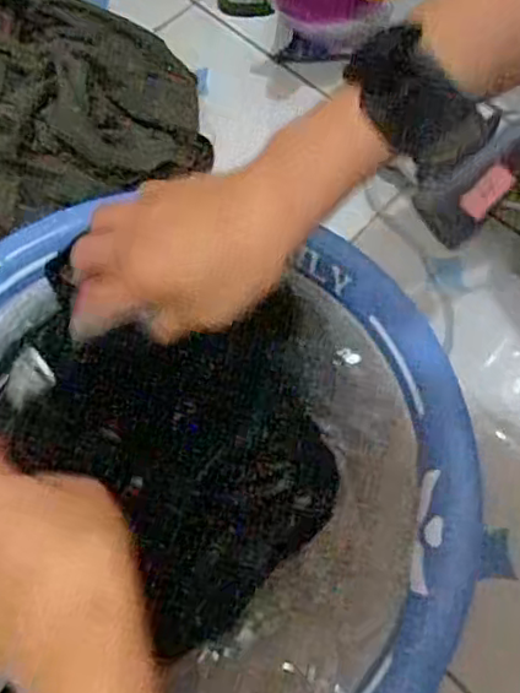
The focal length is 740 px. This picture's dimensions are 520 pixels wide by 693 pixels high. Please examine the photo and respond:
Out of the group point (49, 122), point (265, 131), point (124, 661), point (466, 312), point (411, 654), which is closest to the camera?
point (124, 661)

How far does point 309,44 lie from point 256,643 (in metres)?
0.511

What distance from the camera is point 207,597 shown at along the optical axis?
0.446 metres

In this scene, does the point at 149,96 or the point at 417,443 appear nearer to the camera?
the point at 417,443

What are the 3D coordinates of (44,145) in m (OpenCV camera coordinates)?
(-0.161, -0.152, 0.540)

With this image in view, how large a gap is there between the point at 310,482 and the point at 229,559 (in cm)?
6.5

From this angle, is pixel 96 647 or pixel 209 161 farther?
pixel 209 161

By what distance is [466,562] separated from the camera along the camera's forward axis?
1.417 ft

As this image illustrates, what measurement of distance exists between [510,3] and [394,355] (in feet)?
0.756

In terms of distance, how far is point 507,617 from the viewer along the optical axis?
0.596m

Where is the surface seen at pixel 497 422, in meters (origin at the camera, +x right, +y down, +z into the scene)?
(0.193, 0.059, 0.612)

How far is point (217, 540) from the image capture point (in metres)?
0.460

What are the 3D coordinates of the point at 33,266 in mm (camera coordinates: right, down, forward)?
(-152, -55, 498)

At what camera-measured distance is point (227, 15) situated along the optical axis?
719mm

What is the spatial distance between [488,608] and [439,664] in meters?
0.206

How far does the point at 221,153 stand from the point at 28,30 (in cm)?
19.6

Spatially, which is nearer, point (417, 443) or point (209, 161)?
point (417, 443)

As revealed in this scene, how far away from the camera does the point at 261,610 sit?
444mm

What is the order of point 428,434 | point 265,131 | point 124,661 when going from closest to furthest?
point 124,661, point 428,434, point 265,131

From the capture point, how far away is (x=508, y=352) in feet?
1.974

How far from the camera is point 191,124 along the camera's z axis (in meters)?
0.646

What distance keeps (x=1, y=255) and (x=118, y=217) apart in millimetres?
166

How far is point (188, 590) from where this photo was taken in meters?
0.447
